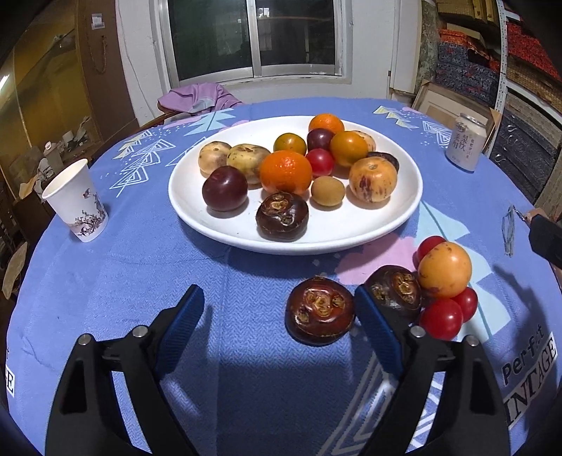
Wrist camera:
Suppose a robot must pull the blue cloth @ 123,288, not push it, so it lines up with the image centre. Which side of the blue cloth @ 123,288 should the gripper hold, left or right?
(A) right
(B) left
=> A
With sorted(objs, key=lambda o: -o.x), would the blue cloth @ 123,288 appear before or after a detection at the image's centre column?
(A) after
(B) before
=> A
